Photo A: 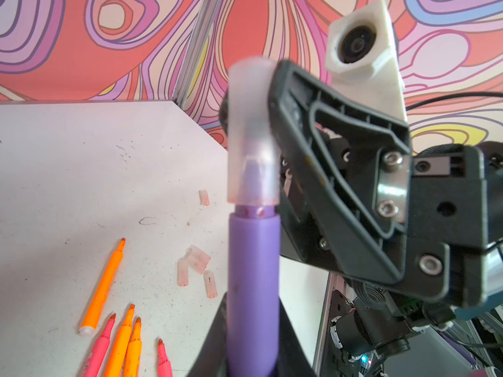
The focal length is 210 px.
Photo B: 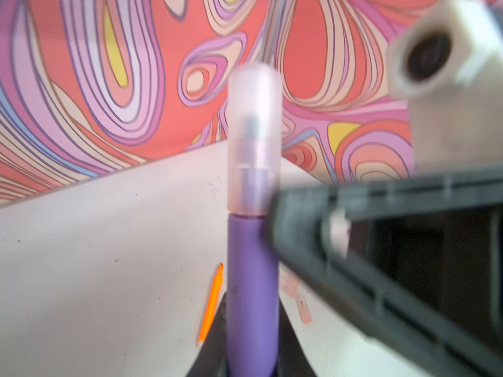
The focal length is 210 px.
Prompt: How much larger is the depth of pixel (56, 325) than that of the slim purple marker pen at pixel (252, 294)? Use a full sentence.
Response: The front-to-back separation from the slim purple marker pen at pixel (252, 294) back to pixel (56, 325) is 22.0 cm.

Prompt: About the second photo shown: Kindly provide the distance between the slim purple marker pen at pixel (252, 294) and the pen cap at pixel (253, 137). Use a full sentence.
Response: distance from the slim purple marker pen at pixel (252, 294) to the pen cap at pixel (253, 137) is roughly 3.9 cm

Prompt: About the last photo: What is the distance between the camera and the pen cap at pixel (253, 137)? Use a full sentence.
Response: The estimated depth of the pen cap at pixel (253, 137) from the camera is 5.6 cm.

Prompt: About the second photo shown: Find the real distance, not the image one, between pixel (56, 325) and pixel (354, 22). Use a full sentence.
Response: Measured in 3D, the distance from pixel (56, 325) to pixel (354, 22) is 81.1 cm.

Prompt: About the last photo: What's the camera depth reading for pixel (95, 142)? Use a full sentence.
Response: Pixel (95, 142) sits 48.1 cm from the camera.

